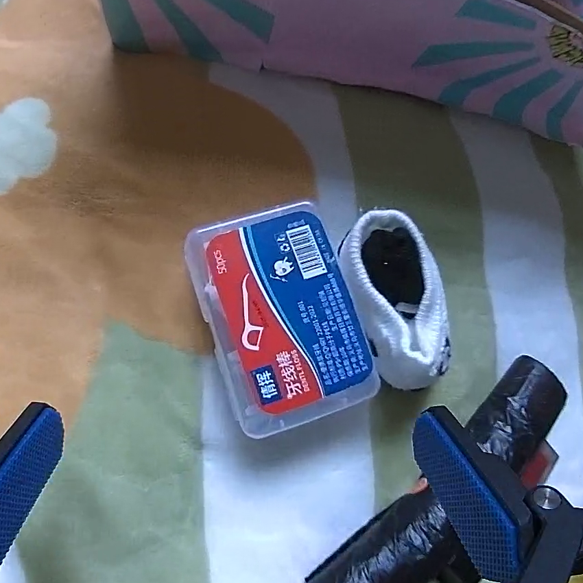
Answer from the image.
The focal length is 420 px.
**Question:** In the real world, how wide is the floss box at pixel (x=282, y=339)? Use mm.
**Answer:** ~51 mm

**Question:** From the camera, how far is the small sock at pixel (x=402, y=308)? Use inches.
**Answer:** ~5.7 in

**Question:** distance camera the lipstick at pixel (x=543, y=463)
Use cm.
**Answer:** ~15.1 cm

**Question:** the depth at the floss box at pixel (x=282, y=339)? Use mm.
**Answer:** ~144 mm

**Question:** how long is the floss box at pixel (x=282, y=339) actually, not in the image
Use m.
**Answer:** ~0.077 m

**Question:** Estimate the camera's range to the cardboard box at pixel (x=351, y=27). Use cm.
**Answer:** ~16.4 cm

